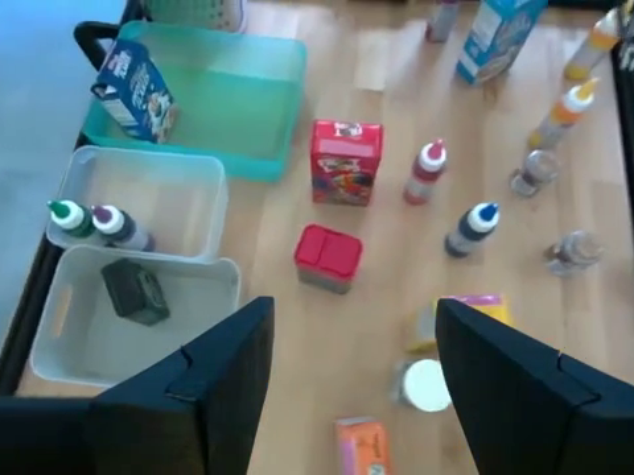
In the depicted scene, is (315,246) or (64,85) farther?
(64,85)

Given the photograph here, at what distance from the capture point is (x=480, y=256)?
0.530 meters

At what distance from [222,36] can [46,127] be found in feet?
4.475

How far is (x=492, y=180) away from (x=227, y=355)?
1.837 ft

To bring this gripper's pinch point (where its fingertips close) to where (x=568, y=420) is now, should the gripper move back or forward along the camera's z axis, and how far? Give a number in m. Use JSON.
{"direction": "back", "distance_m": 0.051}

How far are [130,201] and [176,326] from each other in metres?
0.180

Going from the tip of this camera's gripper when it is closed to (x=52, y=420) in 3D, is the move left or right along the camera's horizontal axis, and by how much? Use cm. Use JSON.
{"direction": "left", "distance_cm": 3.1}

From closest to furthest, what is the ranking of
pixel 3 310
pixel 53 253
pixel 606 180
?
pixel 53 253 → pixel 606 180 → pixel 3 310

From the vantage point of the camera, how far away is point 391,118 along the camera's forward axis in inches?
23.59

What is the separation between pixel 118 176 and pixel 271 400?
0.347m

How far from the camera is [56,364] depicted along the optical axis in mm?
445

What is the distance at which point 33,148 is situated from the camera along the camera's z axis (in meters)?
1.561

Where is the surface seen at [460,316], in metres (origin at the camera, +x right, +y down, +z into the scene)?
(0.031, 0.017, 0.093)

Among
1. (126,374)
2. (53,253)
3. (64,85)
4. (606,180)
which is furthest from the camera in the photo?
(64,85)

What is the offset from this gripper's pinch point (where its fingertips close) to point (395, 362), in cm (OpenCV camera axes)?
(8.0, 12.2, 37.8)

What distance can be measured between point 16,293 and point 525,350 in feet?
5.436

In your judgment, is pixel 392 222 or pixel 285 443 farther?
pixel 392 222

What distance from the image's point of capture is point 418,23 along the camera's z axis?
0.659 m

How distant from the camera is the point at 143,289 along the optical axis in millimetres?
446

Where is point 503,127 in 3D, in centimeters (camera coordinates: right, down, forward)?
(25.9, -15.3, 59.4)

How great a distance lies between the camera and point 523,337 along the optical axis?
0.268ft

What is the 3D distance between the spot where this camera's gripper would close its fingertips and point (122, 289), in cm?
38.5

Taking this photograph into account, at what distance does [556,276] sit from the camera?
20.49 inches

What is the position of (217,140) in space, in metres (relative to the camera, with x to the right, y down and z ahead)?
(-0.137, -0.133, 0.588)

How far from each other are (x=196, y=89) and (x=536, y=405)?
638 mm

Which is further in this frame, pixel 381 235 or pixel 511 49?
pixel 511 49

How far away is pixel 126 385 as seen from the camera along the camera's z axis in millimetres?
62
